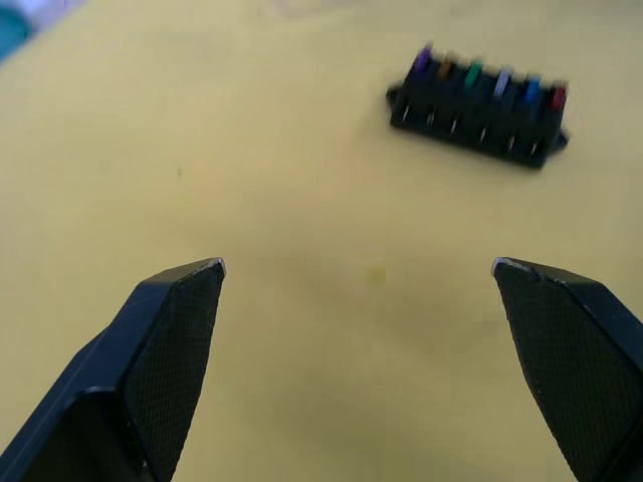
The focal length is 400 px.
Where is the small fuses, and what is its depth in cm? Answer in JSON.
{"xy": [487, 80], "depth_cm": 22.5}
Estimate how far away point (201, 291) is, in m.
0.085
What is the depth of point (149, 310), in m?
0.066
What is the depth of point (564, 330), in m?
0.072
